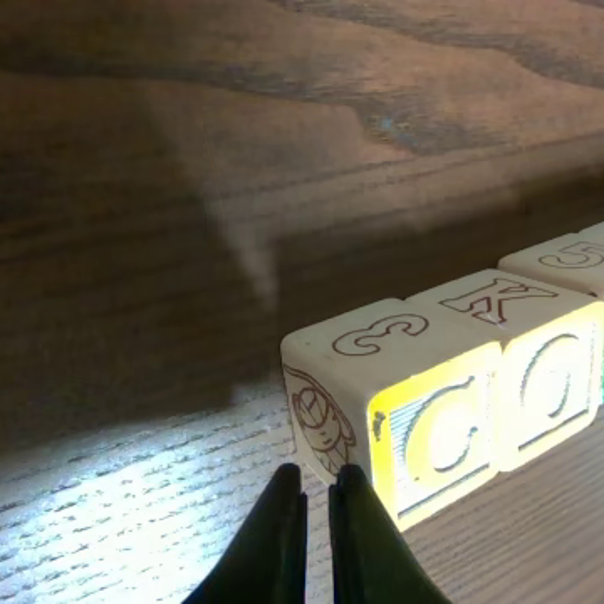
If I'm looking through this camera, how far away is the block located at (390, 369), in centimetres? Digits only. 9.1
Before I pick it up, is the block located at (390, 369) wider than 2 cm? Reply YES or NO. YES
